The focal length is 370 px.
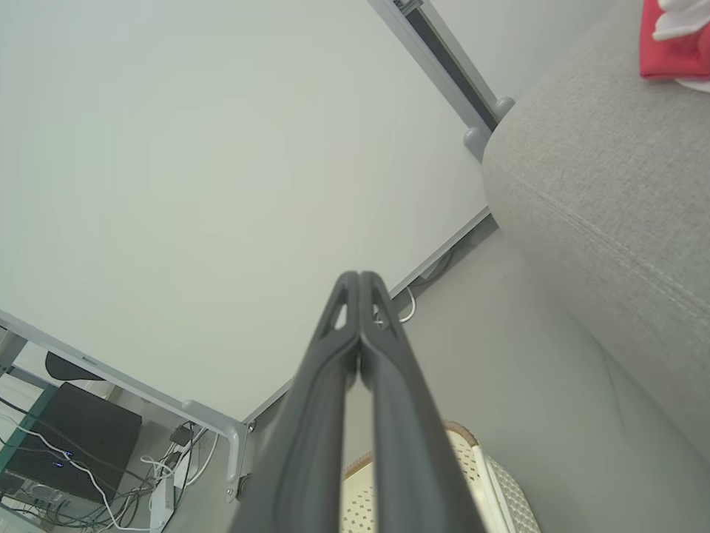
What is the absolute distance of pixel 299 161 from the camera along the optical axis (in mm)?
704

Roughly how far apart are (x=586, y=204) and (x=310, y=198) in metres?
0.558

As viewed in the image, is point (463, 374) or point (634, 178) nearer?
point (634, 178)

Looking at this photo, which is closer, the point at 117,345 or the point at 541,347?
the point at 541,347

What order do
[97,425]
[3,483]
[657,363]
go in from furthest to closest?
[97,425] → [3,483] → [657,363]

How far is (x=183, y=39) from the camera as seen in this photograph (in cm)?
58.3

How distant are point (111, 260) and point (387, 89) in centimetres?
65.5

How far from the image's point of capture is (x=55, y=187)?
0.670 meters

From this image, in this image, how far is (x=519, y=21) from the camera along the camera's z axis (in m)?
0.627

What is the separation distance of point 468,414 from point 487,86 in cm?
60.5

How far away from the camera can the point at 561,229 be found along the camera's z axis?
0.932 feet

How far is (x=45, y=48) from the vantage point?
56.0 cm

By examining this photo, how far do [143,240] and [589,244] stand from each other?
0.775 m

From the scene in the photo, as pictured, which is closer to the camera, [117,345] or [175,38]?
[175,38]

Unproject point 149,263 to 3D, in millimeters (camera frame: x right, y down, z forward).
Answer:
(-433, -7, 767)

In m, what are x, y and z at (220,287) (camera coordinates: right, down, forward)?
(-0.303, 0.047, 0.817)

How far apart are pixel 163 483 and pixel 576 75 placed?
1644 mm

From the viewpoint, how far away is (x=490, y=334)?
0.692 metres

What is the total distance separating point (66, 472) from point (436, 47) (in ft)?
7.012

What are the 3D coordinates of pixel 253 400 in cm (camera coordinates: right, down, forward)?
(-28.2, 37.0, 100.5)

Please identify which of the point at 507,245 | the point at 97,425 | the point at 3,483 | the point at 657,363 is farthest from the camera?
the point at 97,425

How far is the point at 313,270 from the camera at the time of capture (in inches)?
32.48

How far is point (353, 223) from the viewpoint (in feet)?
2.558
